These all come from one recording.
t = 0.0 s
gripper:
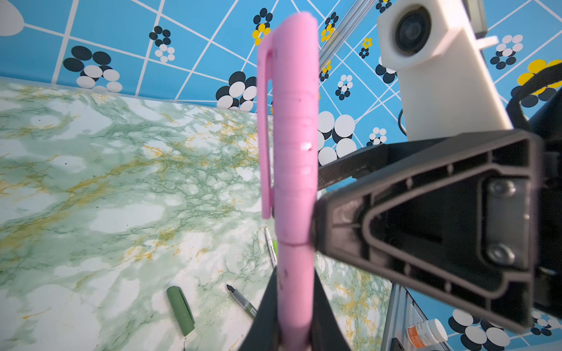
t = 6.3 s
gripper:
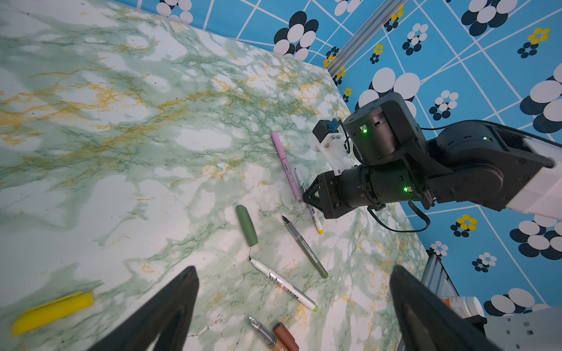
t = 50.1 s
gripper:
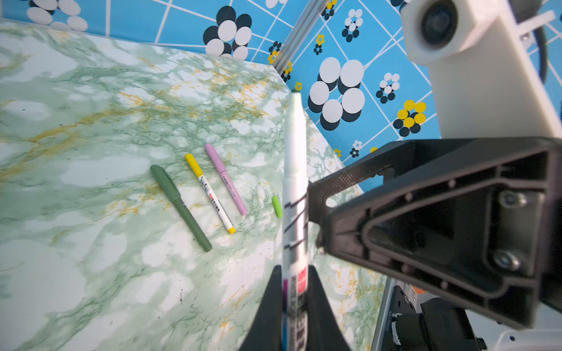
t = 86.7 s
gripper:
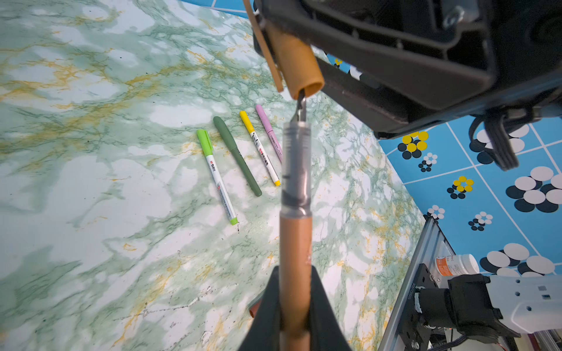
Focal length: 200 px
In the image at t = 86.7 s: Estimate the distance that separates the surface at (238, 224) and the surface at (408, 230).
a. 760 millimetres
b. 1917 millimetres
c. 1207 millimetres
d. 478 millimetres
d
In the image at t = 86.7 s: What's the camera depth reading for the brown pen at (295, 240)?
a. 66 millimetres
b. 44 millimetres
a
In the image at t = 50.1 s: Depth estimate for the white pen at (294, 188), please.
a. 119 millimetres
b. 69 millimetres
b
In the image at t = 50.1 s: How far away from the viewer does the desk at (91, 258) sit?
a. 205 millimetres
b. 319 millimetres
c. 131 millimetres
a
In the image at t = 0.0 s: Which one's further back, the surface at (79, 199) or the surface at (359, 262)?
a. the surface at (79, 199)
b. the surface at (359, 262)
a
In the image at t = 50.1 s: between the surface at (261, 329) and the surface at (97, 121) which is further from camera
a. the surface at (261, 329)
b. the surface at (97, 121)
b
